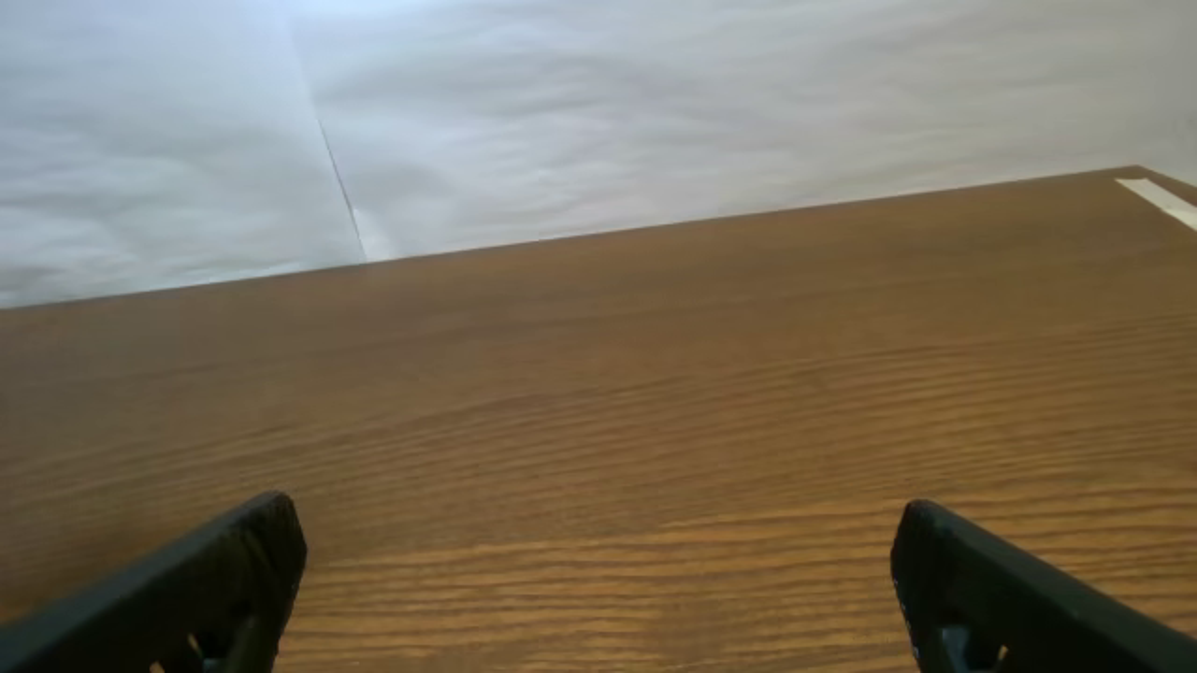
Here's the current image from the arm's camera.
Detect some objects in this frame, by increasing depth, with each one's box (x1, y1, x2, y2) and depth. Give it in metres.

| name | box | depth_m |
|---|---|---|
| white tape strip | [1117, 179, 1197, 230] | 0.536 |
| white paper sheet | [288, 0, 1197, 258] | 0.569 |
| white paper sheet | [0, 0, 361, 307] | 0.570 |

